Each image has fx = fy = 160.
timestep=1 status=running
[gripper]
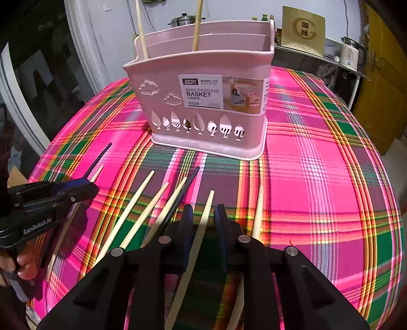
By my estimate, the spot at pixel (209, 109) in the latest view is 13.4 cm from the camera.
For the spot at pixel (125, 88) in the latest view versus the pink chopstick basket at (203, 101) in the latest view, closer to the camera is the pink chopstick basket at (203, 101) in the latest view.
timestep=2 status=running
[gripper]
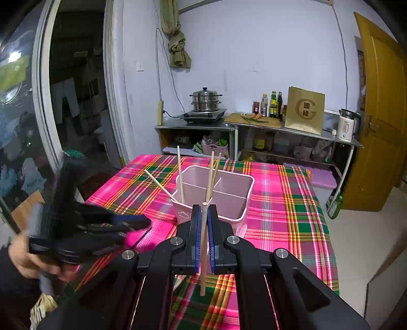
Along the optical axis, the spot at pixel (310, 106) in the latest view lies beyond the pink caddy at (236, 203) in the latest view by 54.2 cm.
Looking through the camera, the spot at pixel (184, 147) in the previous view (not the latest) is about 18.4 cm away.
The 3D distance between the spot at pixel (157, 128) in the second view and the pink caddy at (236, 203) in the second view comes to 129.2 cm.
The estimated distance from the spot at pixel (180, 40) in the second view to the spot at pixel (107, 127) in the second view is 134.0 cm.
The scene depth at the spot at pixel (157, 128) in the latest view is 138.9 cm.
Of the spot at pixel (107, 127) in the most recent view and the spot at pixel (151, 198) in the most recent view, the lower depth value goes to the spot at pixel (151, 198) in the most recent view.
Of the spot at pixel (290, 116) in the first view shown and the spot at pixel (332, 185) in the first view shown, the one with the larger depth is the spot at pixel (290, 116) in the first view shown.
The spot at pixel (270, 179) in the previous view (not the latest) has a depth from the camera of 14.3 cm.
